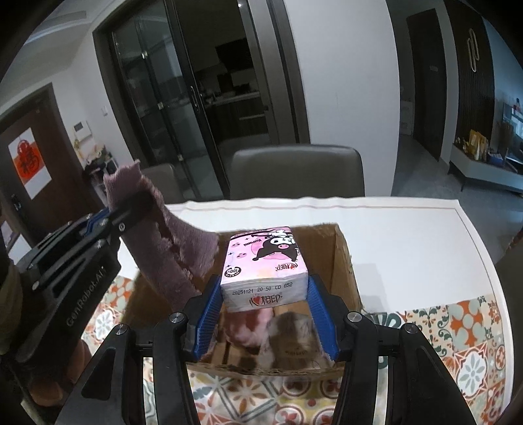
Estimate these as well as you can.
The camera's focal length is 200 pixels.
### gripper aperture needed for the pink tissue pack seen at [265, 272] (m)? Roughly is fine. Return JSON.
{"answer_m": 0.05}

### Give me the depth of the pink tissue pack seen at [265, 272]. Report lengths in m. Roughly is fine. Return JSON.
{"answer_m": 0.11}

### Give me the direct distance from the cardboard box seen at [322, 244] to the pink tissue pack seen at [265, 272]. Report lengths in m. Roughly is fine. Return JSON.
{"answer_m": 0.12}

